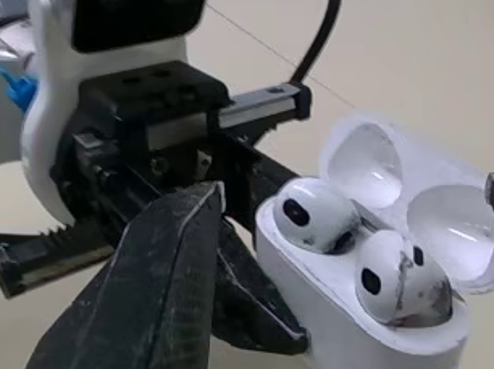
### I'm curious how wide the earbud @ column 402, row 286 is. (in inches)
0.7 inches

